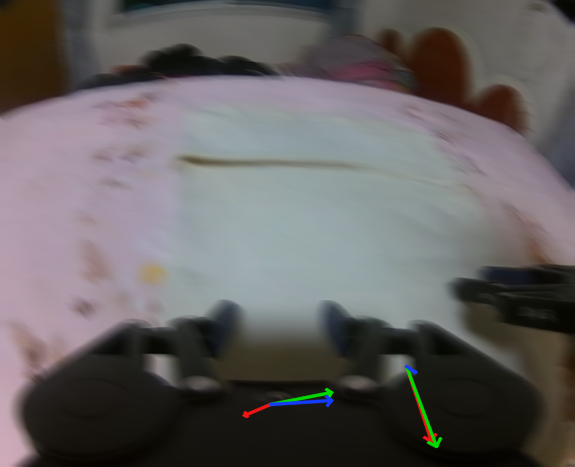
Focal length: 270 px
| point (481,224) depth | 11.0 inches |
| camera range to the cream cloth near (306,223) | 9.3 inches |
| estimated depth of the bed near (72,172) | 9.9 inches |
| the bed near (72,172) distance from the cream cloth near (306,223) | 11.5 inches |
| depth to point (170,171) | 10.5 inches |
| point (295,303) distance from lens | 7.3 inches |
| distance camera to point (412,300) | 7.7 inches |
